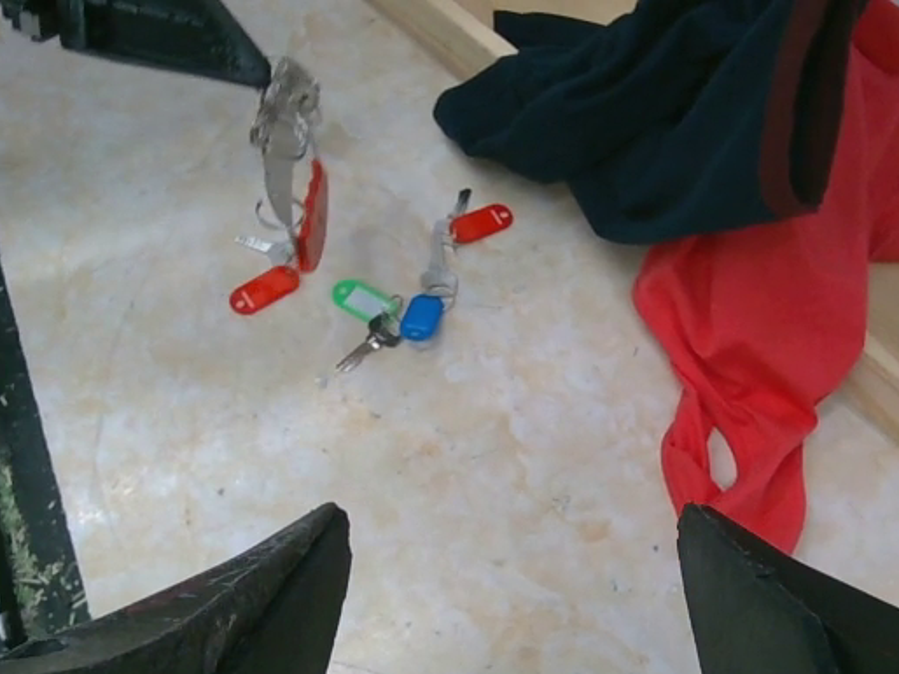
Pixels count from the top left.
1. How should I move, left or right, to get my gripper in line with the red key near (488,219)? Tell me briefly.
Going by the photo, left.
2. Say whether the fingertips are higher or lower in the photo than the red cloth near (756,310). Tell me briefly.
In the photo, the fingertips appear lower than the red cloth near (756,310).
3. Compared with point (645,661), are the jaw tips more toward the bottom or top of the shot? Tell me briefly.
The jaw tips are nearer the top of the shot than point (645,661).
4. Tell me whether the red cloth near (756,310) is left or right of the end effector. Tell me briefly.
Right, that's it.
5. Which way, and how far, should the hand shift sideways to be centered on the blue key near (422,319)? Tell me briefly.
Estimate: 7.0 centimetres left.
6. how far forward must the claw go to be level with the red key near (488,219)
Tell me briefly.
About 34.7 centimetres.
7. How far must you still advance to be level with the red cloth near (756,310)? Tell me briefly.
The red cloth near (756,310): 23.2 centimetres.
